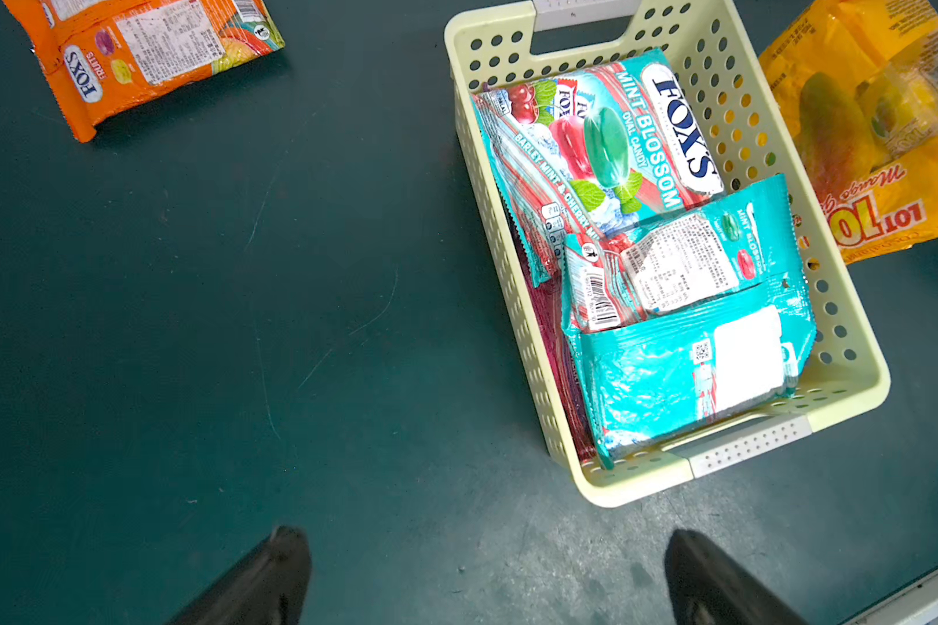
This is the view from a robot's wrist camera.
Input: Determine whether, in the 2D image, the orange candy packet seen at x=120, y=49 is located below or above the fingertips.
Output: above
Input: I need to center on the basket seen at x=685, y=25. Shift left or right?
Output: right
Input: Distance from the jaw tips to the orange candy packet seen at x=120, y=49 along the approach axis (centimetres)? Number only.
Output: 27.6
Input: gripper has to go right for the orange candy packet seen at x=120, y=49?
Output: no
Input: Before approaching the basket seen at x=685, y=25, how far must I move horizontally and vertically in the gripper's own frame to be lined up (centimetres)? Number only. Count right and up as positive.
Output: (15.2, 14.9)
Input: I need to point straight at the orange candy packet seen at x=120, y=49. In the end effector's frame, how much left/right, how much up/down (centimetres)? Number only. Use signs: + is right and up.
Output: (-26.6, 13.2)
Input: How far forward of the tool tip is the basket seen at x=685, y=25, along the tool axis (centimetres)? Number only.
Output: 30.3
